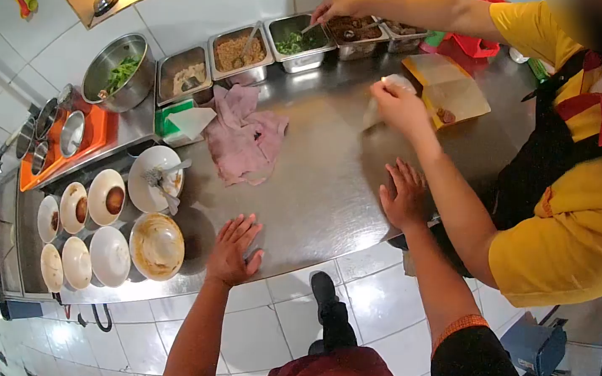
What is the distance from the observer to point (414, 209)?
20.61 inches

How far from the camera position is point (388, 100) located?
1.395 feet

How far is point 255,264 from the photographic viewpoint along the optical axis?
54.1 cm

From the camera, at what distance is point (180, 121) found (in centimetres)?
56.9

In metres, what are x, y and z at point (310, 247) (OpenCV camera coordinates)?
(0.021, 0.133, 0.572)

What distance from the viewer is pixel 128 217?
587 mm

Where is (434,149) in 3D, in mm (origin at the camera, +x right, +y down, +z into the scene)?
(222, -60, 386)

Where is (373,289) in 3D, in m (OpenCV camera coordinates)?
(0.399, 0.576, 1.336)

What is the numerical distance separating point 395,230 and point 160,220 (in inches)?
21.81

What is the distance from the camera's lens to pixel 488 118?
604mm

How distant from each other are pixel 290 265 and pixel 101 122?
0.601 m

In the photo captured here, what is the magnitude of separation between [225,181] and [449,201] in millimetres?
483

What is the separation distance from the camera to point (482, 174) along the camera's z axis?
53.5 centimetres

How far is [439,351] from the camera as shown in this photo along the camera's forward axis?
27.5 centimetres

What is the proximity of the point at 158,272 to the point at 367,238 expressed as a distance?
50.0 cm

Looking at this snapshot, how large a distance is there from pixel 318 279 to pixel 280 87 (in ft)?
3.352

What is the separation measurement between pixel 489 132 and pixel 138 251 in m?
0.983

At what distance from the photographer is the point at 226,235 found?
0.558 meters
